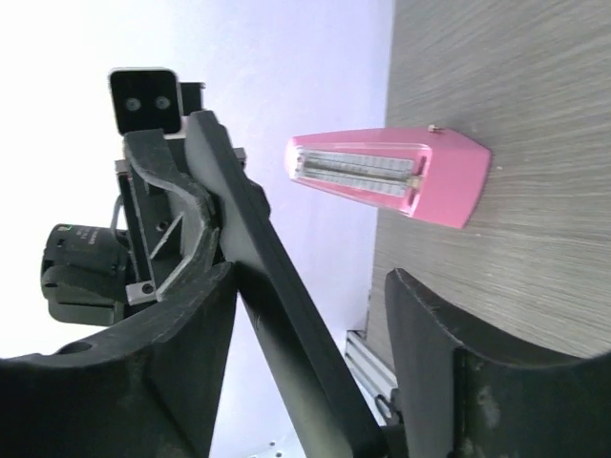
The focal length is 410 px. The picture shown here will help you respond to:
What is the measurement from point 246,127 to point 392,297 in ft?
2.038

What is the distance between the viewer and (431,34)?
21.48 inches

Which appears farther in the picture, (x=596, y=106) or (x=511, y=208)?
(x=511, y=208)

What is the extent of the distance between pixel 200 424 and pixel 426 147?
0.370 meters

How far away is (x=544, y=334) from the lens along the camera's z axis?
33.8cm

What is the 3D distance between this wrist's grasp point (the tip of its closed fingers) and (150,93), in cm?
18.5

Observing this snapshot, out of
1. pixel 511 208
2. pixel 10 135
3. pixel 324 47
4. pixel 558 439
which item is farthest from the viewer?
pixel 324 47

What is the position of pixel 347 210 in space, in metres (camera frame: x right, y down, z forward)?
(0.078, -0.034, 0.766)

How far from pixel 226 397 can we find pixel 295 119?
514 millimetres

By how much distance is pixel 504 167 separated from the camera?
1.299 feet

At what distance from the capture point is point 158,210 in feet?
0.739

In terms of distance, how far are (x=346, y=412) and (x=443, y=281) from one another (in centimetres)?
42.0

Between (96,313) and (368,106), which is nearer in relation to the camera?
(96,313)

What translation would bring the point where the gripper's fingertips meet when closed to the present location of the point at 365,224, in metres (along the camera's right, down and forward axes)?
(0.111, -0.026, 0.626)

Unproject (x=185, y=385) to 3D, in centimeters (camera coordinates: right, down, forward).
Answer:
(-2.7, 3.5, 9.2)

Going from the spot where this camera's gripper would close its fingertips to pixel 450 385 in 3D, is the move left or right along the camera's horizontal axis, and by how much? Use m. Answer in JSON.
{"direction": "right", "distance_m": 0.026}

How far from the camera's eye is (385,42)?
0.694 metres

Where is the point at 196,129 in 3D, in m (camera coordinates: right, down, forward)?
(-0.046, -0.042, 0.174)

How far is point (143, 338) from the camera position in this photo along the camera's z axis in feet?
0.272

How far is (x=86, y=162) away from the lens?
655mm

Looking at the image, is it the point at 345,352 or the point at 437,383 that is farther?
the point at 345,352

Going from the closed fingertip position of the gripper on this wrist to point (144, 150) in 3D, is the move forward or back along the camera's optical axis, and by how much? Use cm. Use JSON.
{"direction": "forward", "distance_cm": 7.9}

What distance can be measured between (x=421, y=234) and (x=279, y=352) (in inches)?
17.72

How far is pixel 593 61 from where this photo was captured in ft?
1.007

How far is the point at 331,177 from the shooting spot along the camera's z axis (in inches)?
16.89

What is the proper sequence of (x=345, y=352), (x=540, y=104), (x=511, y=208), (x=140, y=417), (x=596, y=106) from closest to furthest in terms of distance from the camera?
(x=140, y=417) → (x=596, y=106) → (x=540, y=104) → (x=511, y=208) → (x=345, y=352)

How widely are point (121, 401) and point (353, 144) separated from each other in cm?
38.0
